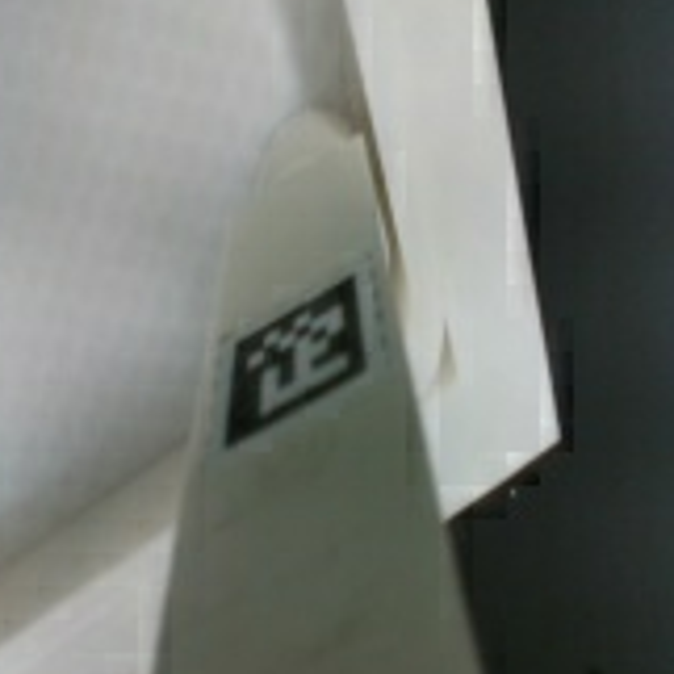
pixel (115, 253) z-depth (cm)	18
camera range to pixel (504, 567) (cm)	21
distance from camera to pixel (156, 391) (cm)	18
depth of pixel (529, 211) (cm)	18
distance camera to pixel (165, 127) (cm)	17
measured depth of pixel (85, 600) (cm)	17
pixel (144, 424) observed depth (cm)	19
